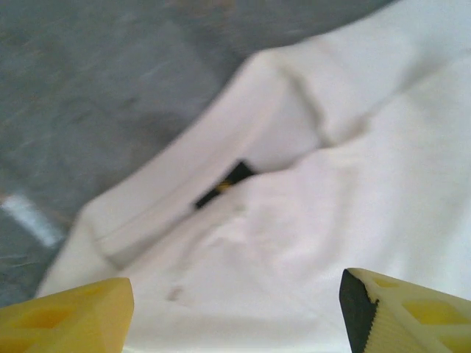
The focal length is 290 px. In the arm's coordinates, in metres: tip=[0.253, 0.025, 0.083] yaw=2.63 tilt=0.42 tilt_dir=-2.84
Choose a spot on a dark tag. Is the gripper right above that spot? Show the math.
Dark tag: at (224, 184)
Spot straight below the gripper: (197, 219)
Offset right in the picture ≈ 0.017 m
Offset up in the picture ≈ 0.020 m
Picture right, in the arm's axes = (cos(yaw), sin(yaw)) = (cos(2.63), sin(2.63)) = (-0.872, 0.490)
Picture up, in the arm's axes = (-sin(yaw), cos(yaw)) = (-0.490, -0.872)
Move = offset right × picture right + offset up × picture up = 0.017 × (-0.872, 0.490) + 0.020 × (-0.490, -0.872) = (-0.025, -0.009) m
New position = tip + move = (0.253, 0.025) + (-0.025, -0.009) = (0.228, 0.016) m
Distance to move = √((-0.025)² + (-0.009)²) = 0.027 m
Lined up (within 0.02 m)? 0.027 ≥ 0.02, so no
